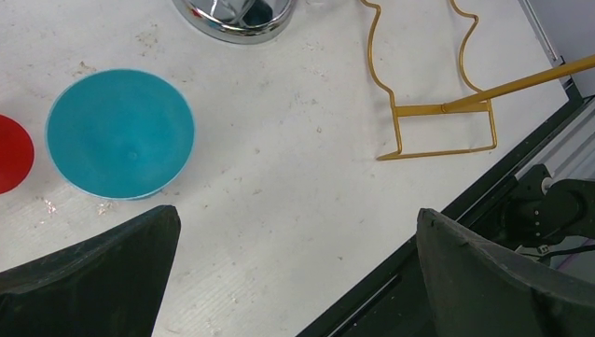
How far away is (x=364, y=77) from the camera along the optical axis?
19.72 inches

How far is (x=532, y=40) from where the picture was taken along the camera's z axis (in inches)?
23.88

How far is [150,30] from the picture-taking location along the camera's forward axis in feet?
1.38

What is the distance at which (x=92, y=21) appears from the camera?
402 millimetres

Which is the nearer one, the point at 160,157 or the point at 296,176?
the point at 160,157

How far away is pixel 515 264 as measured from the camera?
8.9cm

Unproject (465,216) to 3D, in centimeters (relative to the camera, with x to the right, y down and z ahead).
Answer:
(22.7, 6.4, 53.7)

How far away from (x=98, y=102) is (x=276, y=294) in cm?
27.2

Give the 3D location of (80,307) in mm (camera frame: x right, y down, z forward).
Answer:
(-47, 30, 88)

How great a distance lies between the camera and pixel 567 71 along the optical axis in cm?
34.0

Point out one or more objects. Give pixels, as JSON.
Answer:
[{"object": "teal glass", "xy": [120, 133]}]

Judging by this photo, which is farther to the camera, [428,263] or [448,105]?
[448,105]

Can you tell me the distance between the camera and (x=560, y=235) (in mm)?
465

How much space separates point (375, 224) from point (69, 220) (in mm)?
326

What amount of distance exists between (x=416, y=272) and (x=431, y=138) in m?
0.17

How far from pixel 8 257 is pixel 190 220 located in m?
0.16

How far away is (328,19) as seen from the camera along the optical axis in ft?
1.61

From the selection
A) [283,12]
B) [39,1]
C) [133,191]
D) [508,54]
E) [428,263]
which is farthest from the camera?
[508,54]
